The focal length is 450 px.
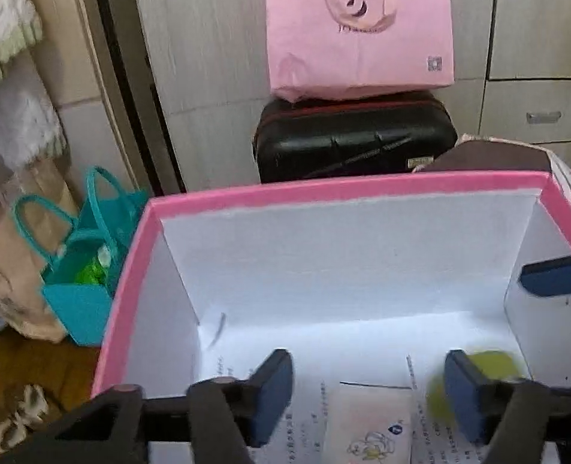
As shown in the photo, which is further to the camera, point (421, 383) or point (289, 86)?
point (289, 86)

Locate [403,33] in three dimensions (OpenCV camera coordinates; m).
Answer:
(0.187, -0.338, 0.684)

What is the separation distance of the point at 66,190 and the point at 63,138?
15.1 centimetres

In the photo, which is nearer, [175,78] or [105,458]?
[105,458]

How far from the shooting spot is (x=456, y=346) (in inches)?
9.87

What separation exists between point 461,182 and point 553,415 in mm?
146

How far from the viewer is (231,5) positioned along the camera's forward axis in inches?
30.05

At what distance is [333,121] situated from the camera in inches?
29.50

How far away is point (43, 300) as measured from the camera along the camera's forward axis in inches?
35.20

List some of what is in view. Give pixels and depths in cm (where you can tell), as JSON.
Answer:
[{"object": "pink box", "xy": [347, 184], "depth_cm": 20.9}, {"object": "blurred green egg-shaped sponge", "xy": [494, 371]}, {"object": "black suitcase", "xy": [353, 138], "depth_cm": 72.9}, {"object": "pink tote bag", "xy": [359, 24], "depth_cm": 68.6}]

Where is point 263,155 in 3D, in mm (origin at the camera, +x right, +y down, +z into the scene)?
(-38, -130, 754)

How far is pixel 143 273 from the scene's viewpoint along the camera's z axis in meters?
0.193

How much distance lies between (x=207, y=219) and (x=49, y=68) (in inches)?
37.73

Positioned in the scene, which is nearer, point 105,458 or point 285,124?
point 105,458

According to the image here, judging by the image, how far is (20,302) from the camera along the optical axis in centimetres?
86.4

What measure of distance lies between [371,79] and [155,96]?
49.8 centimetres

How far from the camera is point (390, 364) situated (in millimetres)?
249

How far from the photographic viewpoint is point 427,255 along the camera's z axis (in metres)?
0.237
